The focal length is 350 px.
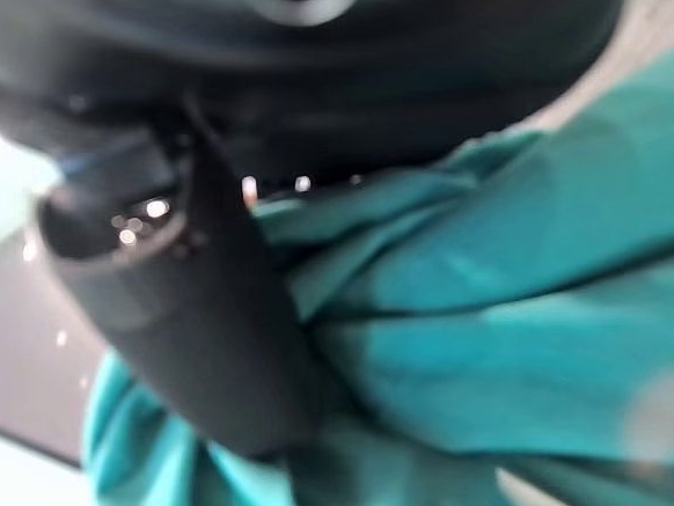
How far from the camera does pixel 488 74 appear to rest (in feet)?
0.188

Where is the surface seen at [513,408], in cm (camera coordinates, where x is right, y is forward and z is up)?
(3.7, 7.5, -3.3)

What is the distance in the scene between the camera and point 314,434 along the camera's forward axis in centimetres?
7.1

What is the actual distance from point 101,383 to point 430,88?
0.099 metres

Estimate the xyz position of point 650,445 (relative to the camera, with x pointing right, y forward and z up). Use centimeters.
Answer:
(6.2, 6.9, -3.8)

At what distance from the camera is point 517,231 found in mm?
78

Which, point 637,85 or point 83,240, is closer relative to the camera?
point 83,240

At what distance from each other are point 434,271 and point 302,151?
0.123 ft

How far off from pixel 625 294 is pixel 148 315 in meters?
0.089

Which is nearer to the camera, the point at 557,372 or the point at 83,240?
the point at 83,240

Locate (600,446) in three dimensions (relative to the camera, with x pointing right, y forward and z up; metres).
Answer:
(0.053, 0.072, -0.039)

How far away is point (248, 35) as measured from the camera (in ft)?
0.147

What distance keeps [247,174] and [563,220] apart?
6.9 centimetres

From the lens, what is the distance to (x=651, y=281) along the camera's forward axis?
0.243 feet

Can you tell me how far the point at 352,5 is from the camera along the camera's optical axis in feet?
0.140

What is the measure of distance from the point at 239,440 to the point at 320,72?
0.064m

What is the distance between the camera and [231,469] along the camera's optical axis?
6.9cm

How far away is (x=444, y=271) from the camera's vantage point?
76 millimetres

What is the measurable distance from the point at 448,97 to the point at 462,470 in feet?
0.241

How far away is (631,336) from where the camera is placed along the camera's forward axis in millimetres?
72
